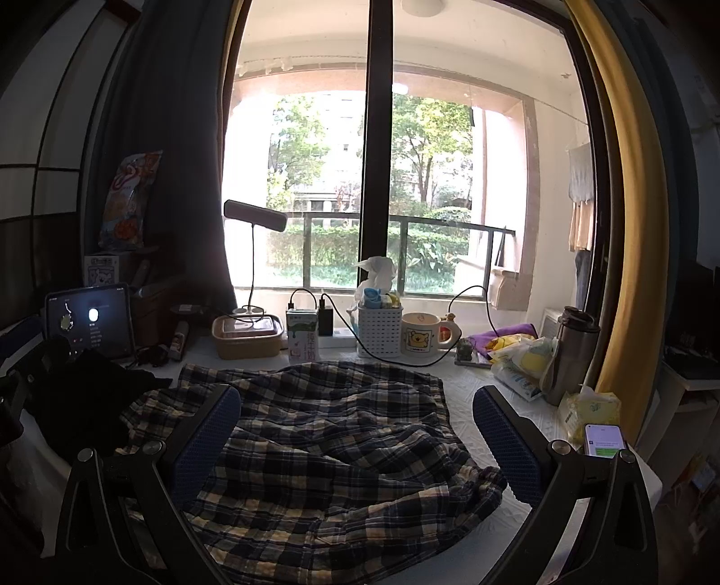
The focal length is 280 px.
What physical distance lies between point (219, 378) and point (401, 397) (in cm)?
32.5

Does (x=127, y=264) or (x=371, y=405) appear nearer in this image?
(x=371, y=405)

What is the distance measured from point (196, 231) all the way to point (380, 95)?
0.582m

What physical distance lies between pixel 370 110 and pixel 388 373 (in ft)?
2.085

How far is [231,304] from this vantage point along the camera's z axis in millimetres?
669

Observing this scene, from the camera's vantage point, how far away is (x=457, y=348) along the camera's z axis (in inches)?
23.45

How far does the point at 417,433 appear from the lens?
1.020ft

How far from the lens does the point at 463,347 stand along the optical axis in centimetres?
56.9

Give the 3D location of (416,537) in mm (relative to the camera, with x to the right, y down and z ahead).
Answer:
(52, 200, 174)

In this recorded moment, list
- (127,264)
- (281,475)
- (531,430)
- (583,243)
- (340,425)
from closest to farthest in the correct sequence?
(531,430) → (281,475) → (340,425) → (127,264) → (583,243)

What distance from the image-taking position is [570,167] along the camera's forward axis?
1.232 metres

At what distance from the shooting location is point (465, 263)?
6.861 feet

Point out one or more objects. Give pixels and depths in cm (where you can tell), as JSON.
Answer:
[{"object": "phone", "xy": [605, 441]}, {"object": "black cloth", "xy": [90, 400]}, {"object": "mug", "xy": [423, 335], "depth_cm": 59.9}, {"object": "lit tablet", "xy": [90, 322]}, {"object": "milk carton", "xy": [302, 335], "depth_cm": 57.4}, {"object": "steel tumbler", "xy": [572, 355], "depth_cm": 35.4}]

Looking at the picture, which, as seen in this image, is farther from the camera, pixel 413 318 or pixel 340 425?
pixel 413 318

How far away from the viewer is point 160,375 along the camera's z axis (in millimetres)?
437

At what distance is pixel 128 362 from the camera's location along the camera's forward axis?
450mm

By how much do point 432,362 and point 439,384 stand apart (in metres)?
0.115

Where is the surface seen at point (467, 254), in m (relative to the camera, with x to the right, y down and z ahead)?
(0.886, -0.416, 2.070)
